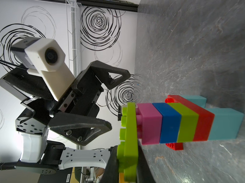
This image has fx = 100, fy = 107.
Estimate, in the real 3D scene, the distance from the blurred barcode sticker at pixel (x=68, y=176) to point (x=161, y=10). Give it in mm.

1199 millimetres

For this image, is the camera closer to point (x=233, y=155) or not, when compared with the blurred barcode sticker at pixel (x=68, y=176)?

yes

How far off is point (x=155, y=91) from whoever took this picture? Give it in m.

0.341 metres

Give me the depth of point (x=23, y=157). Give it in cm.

34.0 centimetres

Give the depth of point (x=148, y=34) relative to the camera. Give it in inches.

16.5 inches

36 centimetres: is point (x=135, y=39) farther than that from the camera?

yes

